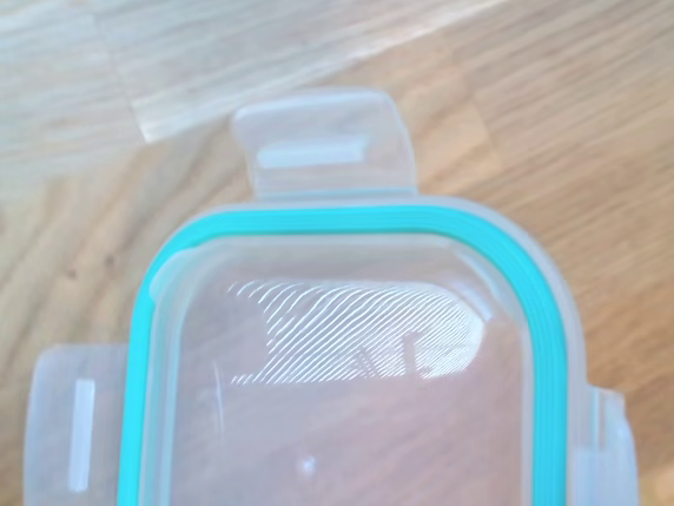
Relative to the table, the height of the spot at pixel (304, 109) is 0.0 centimeters.
